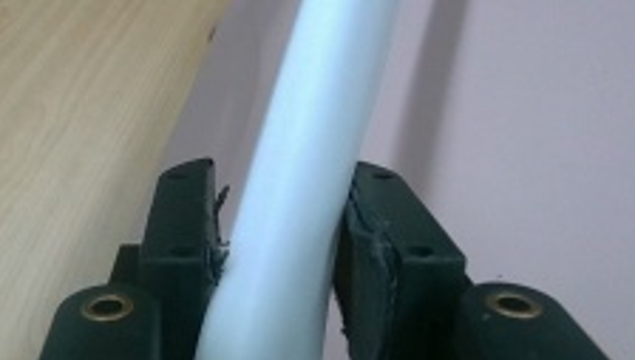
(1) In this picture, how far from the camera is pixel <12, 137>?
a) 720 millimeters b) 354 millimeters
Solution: b) 354 millimeters
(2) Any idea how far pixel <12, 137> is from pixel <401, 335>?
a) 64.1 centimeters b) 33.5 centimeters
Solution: b) 33.5 centimeters
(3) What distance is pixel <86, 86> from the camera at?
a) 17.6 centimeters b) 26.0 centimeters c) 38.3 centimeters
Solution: c) 38.3 centimeters
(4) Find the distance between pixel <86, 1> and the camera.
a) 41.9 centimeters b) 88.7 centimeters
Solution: a) 41.9 centimeters
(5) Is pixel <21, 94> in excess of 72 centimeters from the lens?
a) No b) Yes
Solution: a) No
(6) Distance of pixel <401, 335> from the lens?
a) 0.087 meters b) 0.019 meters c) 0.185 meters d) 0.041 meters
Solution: a) 0.087 meters
